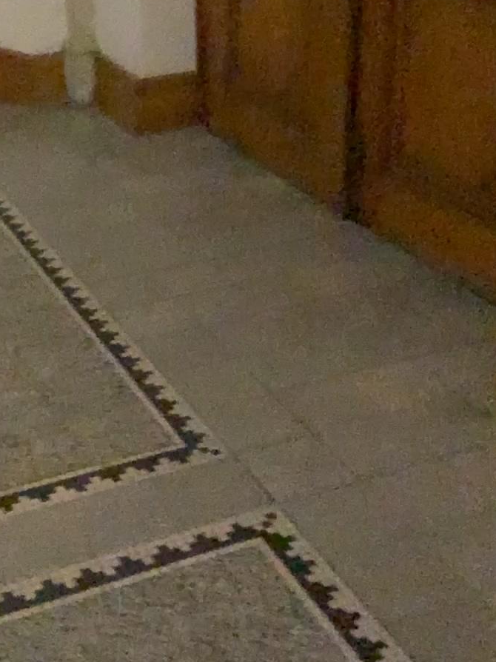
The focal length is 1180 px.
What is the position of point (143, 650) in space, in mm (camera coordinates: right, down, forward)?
(-185, 559, 2122)

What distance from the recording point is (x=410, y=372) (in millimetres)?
2989

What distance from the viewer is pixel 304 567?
2.32 m

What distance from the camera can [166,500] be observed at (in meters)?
2.52

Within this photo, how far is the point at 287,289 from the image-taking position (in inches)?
134

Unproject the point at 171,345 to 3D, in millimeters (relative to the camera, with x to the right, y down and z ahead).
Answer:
(-201, 37, 3108)

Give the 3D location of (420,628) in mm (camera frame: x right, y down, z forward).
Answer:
(302, 522, 2178)

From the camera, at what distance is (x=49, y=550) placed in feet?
7.76

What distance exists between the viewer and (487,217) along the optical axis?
3258mm

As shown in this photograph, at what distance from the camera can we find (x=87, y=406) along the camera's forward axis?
9.35 ft

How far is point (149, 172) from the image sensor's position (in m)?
4.32

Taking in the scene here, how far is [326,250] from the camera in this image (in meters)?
3.67
